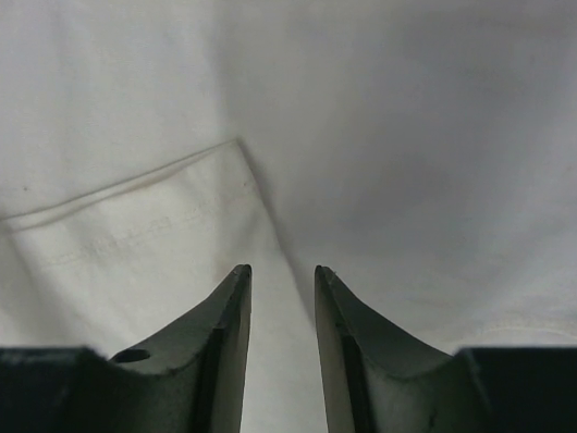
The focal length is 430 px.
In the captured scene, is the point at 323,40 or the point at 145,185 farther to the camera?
the point at 145,185

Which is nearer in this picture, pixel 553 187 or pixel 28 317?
pixel 553 187

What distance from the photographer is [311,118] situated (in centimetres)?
14.4

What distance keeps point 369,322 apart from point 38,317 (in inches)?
6.62

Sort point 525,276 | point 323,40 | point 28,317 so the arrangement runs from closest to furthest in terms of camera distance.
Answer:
point 323,40, point 525,276, point 28,317

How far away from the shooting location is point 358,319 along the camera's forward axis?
0.10 meters

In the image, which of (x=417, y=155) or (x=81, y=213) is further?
(x=81, y=213)

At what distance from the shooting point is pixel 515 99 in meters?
0.14

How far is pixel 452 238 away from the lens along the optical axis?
157mm

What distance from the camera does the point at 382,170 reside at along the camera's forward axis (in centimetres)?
14.9

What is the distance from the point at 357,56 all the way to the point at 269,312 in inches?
4.14

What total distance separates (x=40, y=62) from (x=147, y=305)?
0.336 ft

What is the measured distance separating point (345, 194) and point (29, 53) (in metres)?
0.12

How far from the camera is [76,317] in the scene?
0.19 m

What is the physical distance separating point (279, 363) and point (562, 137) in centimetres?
14.0

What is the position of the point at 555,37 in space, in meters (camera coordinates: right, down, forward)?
(0.080, -0.054, 0.127)

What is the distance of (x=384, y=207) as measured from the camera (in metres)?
0.15

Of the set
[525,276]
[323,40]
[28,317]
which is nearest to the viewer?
[323,40]

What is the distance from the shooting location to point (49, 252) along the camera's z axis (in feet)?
0.58

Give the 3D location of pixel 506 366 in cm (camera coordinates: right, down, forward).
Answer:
(1.7, 1.2, 3.3)

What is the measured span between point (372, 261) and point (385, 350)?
8.9 centimetres

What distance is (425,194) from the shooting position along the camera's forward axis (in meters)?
0.15

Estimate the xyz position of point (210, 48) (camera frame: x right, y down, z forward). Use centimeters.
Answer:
(-2.5, -5.5, 13.9)
